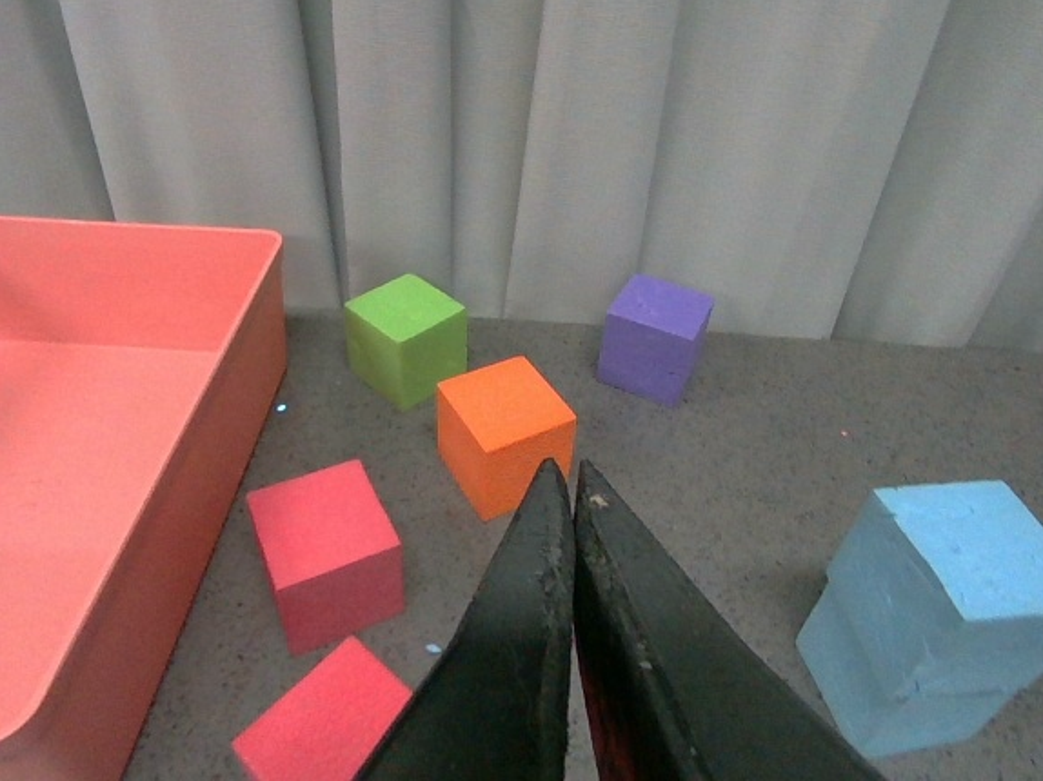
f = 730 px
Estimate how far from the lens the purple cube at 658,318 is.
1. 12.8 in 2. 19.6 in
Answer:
2
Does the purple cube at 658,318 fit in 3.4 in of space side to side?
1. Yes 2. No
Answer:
1
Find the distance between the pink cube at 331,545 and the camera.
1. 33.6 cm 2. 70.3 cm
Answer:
1
